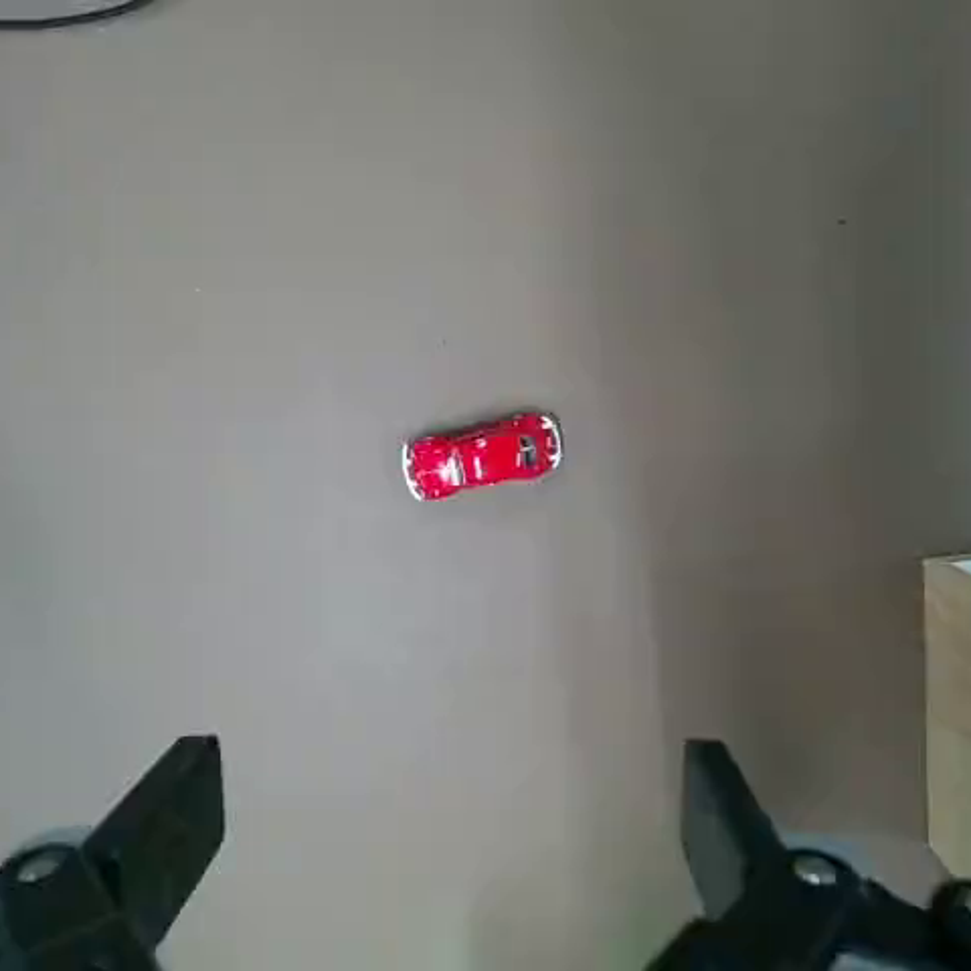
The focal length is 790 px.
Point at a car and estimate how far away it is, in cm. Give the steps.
Position in the image: (520, 446)
Endpoints: (403, 472), (561, 439)
Apparent size = sqrt((561 - 403)^2 + (472 - 439)^2) = 161 px
Real size: about 12.2 cm
Distance from the camera = focal length * real size / apparent size = 790 * 12.2 / 161 = 59.9 cm
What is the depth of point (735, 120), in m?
0.555
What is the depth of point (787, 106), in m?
0.552
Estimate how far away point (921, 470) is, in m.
0.603
